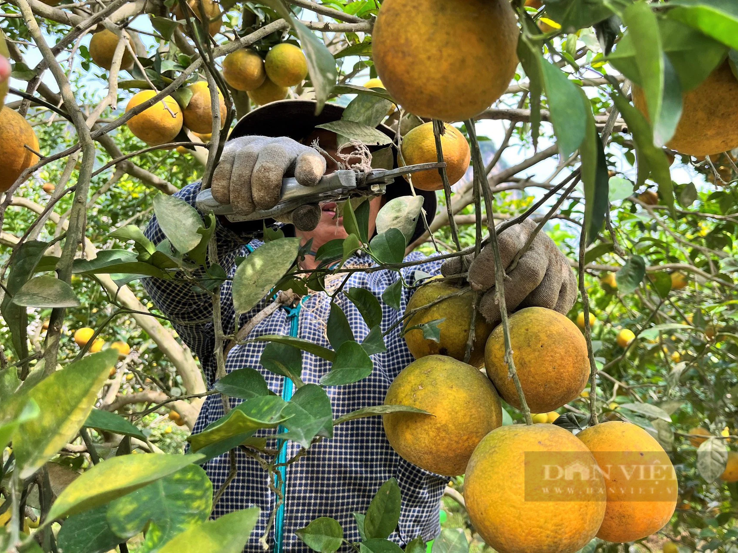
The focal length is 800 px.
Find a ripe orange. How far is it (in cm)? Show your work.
Pixel: (447, 410)
Edges: (418, 465), (463, 362)
Apparent size = √((463 − 418)² + (465 − 362)²) = 112 px
True size ≈ 7.7 cm
Depth = focal length × true size ÷ apparent size = 800 × 7.7 ÷ 112 = 55.0 cm
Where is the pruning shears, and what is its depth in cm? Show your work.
Pixel: (318, 191)
Edges: (199, 208), (443, 165)
Apparent size = √((443 − 199)² + (208 − 165)²) = 248 px
True size ≈ 17.9 cm
Depth = focal length × true size ÷ apparent size = 800 × 17.9 ÷ 248 = 57.7 cm
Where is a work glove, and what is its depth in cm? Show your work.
Pixel: (524, 278)
Edges: (441, 267), (574, 278)
Apparent size = √((574 − 441)² + (278 − 267)²) = 133 px
True size ≈ 11.4 cm
Depth = focal length × true size ÷ apparent size = 800 × 11.4 ÷ 133 = 68.6 cm
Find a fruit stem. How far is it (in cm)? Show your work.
Pixel: (499, 269)
Edges: (470, 121), (525, 422)
Apparent size = √((525 − 470)² + (422 − 121)²) = 306 px
True size ≈ 19.5 cm
Depth = focal length × true size ÷ apparent size = 800 × 19.5 ÷ 306 = 51.0 cm
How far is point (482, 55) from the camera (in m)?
0.404
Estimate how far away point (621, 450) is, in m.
0.527
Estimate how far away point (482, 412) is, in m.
0.547
